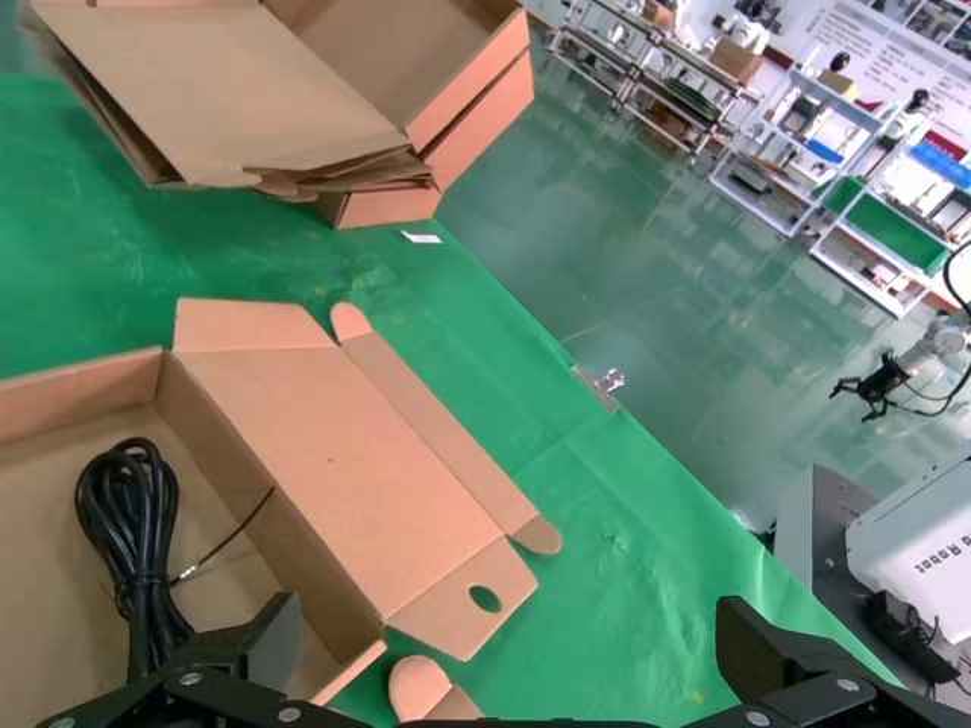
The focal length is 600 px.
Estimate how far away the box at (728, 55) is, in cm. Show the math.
Actual size ≈ 39.2 cm
Opposite edges: (715, 46), (754, 72)
Apparent size = √((754 - 715)² + (72 - 46)²) = 47 px
Depth = focal length · actual size / apparent size = 600 · 39.2 / 47 = 500.4 cm
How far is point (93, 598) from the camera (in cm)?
32.4
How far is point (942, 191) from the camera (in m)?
4.30
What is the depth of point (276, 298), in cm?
57.1
